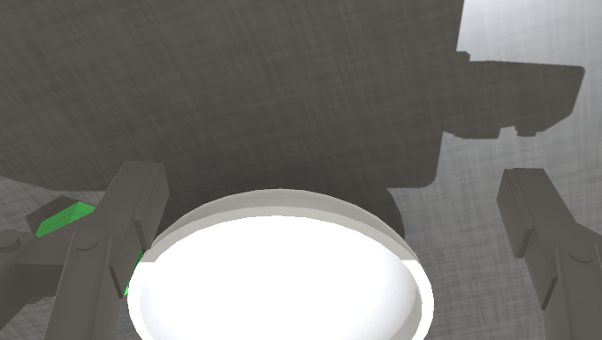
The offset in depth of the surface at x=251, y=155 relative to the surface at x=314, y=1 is 3 cm.
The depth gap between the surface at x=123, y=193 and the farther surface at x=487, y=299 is 6 cm.
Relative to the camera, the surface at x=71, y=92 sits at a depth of 14 cm.
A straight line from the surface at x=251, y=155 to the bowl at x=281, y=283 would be 5 cm long.
